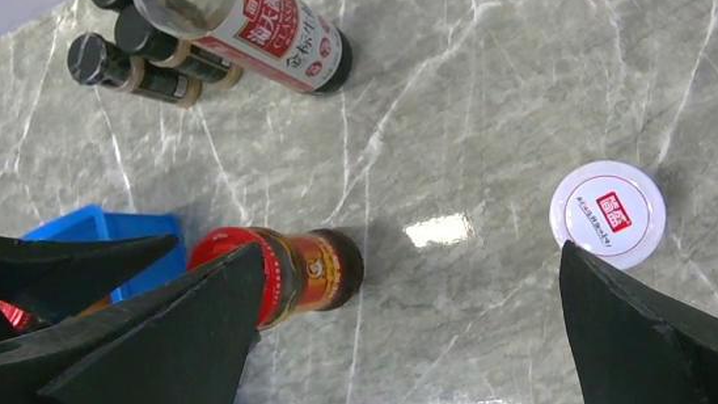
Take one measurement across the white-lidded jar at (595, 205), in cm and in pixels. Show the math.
Physical size ~ 6.0 cm
Edges: (556, 190), (663, 231)
Size in the image = sqrt((663 - 556)**2 + (231 - 190)**2) = 115 px
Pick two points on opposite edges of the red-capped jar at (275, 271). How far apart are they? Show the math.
Physical size ~ 5.7 cm
Edges: (273, 323), (277, 233)
Size in the image = sqrt((277 - 273)**2 + (323 - 233)**2) = 90 px
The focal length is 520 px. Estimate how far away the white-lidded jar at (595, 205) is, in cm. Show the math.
Depth = focal length * physical size / size in the image = 520 * 6.0 / 115 = 27.1 cm
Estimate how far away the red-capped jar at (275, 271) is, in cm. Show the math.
Depth = focal length * physical size / size in the image = 520 * 5.7 / 90 = 32.9 cm
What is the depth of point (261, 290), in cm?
14.8
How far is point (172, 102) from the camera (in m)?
0.48
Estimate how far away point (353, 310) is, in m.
0.43
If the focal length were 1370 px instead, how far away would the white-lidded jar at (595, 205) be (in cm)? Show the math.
Depth = focal length * physical size / size in the image = 1370 * 6.0 / 115 = 71.5 cm
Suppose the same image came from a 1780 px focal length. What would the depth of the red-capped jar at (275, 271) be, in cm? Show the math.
Depth = focal length * physical size / size in the image = 1780 * 5.7 / 90 = 112.7 cm
